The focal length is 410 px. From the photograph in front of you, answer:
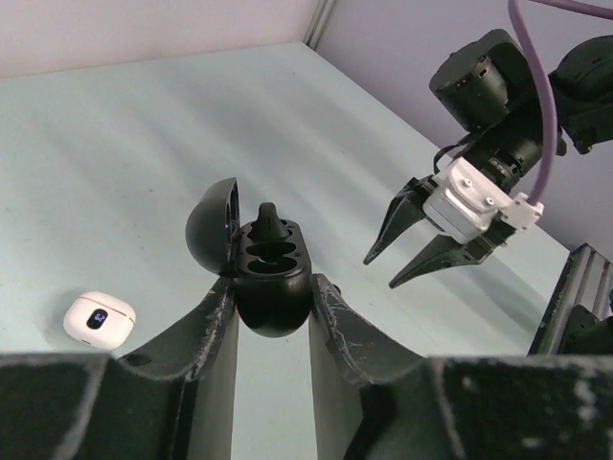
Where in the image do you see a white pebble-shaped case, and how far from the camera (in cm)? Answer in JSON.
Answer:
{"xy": [100, 319], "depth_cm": 33.3}

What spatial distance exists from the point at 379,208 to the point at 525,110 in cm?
28.8

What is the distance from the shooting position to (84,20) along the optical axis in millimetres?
542

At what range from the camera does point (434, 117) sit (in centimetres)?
89.4

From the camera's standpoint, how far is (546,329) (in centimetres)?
60.6

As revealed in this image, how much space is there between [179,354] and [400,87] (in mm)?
927

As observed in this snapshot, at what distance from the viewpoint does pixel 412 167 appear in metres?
0.758

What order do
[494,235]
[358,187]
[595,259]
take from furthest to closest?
[595,259], [358,187], [494,235]

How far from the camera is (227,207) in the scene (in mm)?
127

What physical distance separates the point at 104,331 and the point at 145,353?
11.50 inches

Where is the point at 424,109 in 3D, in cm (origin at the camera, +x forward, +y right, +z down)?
(90.1, 25.3, -25.9)

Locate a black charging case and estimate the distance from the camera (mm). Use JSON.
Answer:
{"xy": [271, 297], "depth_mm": 118}

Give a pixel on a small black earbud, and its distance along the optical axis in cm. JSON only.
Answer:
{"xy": [267, 218], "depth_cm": 14.4}

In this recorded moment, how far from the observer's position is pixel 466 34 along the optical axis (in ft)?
2.617

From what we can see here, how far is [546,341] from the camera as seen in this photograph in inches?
23.01

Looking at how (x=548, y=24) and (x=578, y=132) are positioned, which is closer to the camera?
(x=578, y=132)

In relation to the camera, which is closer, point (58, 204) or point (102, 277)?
point (102, 277)

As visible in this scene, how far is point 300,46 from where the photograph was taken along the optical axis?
924 millimetres

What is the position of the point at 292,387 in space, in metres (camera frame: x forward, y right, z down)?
(0.389, -0.014, 0.149)

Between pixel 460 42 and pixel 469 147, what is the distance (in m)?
0.537
